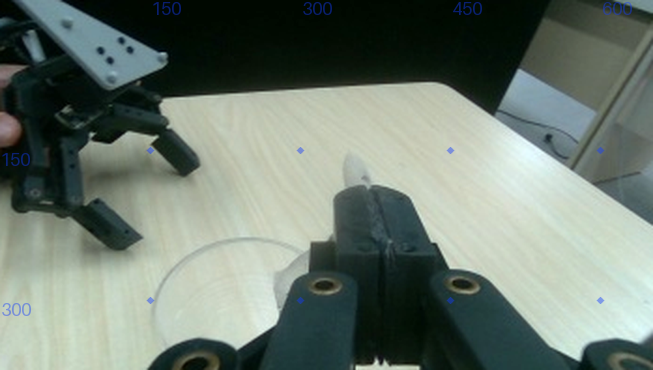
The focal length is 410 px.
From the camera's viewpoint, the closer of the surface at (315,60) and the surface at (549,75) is the surface at (315,60).
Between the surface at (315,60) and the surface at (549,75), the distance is 44.0 in.
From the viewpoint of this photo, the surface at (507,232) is 14.1 in away.
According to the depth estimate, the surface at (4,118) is 9.6 in from the camera.
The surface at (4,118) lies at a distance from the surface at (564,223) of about 17.6 in.
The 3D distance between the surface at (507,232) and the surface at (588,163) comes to 58.8 in.
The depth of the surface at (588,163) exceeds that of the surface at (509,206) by 46.5 in.
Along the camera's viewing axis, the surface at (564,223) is 15.0 in out.
